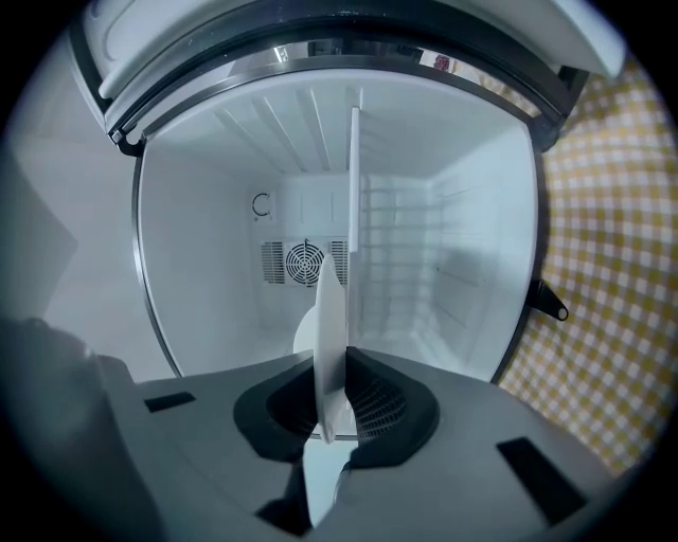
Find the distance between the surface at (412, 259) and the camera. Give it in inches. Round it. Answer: 12 inches
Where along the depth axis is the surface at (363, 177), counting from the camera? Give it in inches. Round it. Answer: 11 inches
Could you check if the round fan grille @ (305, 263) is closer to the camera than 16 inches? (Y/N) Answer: Y
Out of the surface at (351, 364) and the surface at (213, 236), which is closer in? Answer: the surface at (351, 364)
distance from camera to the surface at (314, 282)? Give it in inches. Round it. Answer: 12 inches
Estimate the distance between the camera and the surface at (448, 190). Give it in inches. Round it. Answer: 8 inches
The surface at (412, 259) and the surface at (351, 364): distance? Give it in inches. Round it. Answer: 10 inches
